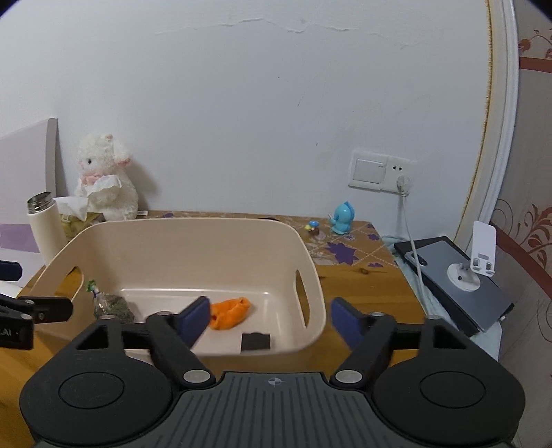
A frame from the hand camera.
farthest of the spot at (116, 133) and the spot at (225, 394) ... the spot at (116, 133)
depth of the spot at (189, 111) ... 50 cm
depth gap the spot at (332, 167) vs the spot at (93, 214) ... 13 cm
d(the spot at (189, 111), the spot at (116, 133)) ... 20 cm
